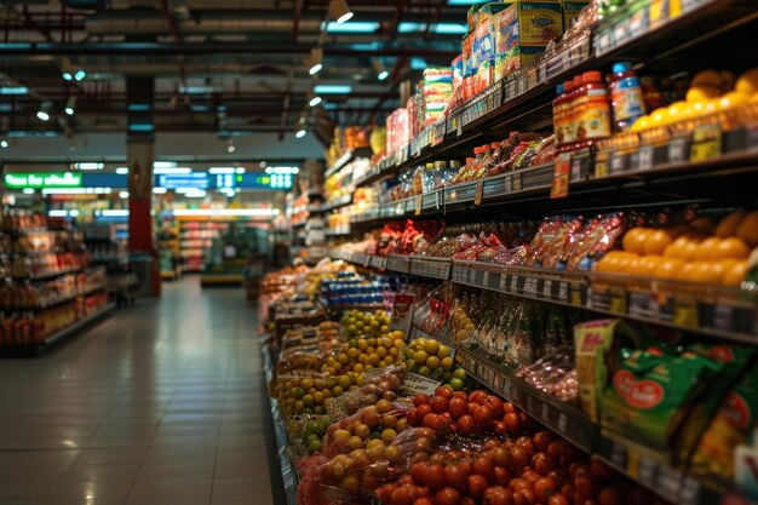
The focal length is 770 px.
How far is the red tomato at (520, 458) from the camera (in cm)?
256.1
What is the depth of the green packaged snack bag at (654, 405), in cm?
174.3
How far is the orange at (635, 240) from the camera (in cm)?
215.0
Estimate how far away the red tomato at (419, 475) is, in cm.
250.0
